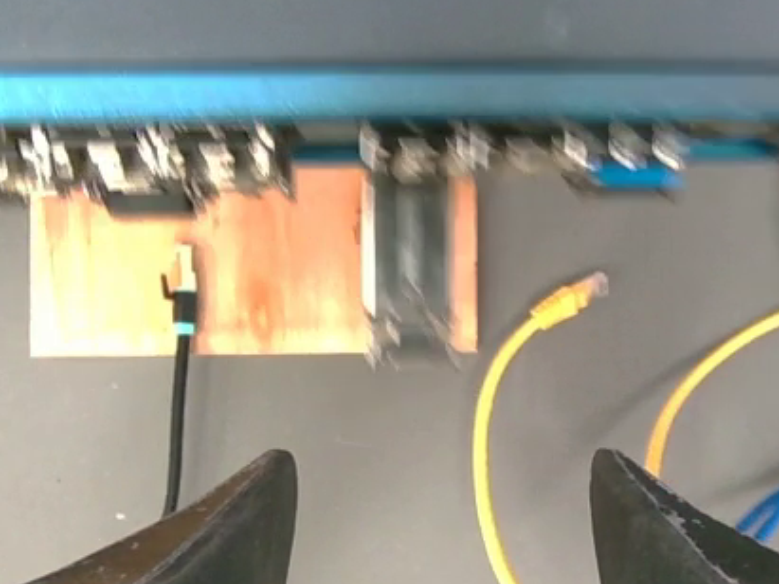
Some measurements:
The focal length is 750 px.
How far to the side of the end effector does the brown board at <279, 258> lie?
It's 8.7 centimeters left.

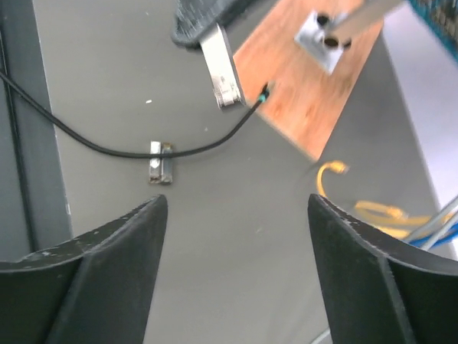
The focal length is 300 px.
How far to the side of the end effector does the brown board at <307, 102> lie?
It's 11.7 centimeters right.

